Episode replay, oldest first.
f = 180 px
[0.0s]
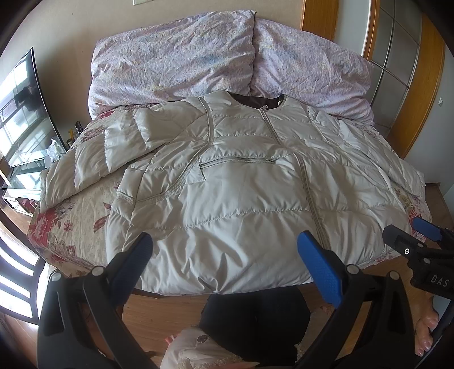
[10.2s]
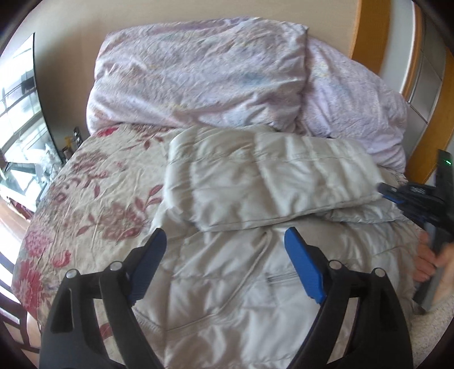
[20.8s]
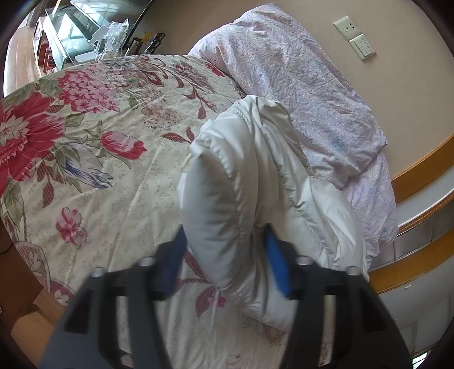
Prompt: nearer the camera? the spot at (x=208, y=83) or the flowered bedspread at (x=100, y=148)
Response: The closer one is the flowered bedspread at (x=100, y=148).

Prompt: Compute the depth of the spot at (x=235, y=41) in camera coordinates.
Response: About 35.7 cm.

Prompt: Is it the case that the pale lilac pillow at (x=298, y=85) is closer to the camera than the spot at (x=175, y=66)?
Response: No.

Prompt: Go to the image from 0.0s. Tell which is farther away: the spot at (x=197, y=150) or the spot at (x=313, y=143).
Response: I'd go with the spot at (x=313, y=143).

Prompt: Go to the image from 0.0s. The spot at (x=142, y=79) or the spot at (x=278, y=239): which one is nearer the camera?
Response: The spot at (x=278, y=239) is in front.

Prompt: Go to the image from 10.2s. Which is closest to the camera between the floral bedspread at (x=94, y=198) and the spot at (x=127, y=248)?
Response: The spot at (x=127, y=248) is in front.

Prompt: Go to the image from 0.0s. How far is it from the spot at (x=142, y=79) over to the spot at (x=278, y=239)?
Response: I'd say 61.8 cm.

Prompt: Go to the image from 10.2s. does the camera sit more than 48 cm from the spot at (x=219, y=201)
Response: No.

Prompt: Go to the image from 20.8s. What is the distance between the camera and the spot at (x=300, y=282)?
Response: Its depth is about 6.6 cm.

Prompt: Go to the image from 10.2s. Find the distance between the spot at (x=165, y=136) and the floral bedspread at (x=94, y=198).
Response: Straight line: 22.0 cm.

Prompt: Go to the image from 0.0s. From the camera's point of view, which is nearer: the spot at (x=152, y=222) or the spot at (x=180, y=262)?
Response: That's the spot at (x=180, y=262).

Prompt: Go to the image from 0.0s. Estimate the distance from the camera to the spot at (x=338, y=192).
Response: The spot at (x=338, y=192) sits about 25.8 cm away.

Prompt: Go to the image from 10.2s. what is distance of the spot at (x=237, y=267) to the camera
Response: Depth: 17.2 cm.

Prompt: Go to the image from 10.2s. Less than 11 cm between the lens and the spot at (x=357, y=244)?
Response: No.

